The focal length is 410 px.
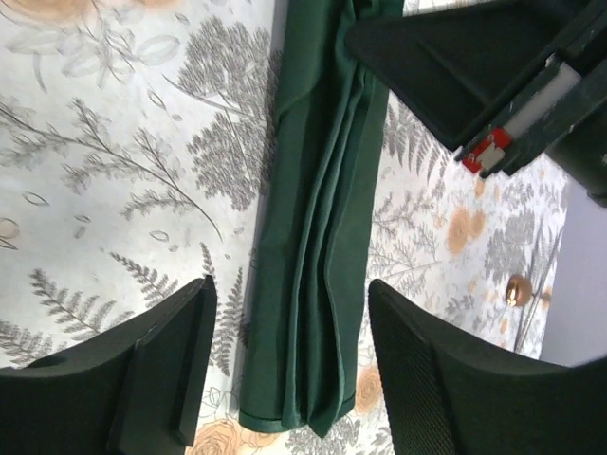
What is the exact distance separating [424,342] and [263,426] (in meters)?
0.175

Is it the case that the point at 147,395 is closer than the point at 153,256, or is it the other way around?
the point at 147,395

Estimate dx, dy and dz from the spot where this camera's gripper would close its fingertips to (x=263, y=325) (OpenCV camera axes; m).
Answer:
(-0.017, 0.034, 0.074)

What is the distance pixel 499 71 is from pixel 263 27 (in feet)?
0.372

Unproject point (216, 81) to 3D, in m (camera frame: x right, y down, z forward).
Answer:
(-0.041, -0.069, 0.192)

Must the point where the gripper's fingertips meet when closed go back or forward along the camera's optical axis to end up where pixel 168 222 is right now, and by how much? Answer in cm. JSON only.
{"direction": "forward", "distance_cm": 3.6}

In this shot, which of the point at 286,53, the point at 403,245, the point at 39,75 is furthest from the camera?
the point at 403,245

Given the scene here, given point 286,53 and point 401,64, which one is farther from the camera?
point 286,53

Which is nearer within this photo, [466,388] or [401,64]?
[466,388]

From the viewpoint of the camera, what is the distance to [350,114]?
0.737 feet

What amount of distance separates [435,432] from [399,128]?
0.837ft

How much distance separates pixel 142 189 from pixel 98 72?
48 mm

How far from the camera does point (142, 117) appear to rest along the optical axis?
0.170 m

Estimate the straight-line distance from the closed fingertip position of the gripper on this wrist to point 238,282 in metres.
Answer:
0.077

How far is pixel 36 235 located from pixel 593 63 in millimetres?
213

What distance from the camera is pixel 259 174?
21.7 cm

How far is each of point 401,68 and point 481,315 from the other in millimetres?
367

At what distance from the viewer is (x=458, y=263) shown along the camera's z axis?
407 millimetres

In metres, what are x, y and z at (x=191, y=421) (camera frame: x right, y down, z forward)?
(-0.032, 0.054, 0.113)

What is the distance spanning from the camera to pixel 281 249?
8.69 inches

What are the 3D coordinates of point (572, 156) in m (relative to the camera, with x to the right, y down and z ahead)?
(0.108, -0.028, 0.165)

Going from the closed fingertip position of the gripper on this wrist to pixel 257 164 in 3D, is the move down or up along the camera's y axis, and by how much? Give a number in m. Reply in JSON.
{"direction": "up", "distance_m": 0.054}

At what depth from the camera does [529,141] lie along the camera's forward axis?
0.155 m

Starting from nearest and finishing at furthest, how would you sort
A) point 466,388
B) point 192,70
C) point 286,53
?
point 466,388 < point 192,70 < point 286,53

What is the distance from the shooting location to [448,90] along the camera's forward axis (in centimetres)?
18.3

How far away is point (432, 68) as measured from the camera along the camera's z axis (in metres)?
0.185

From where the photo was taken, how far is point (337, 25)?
8.40 inches
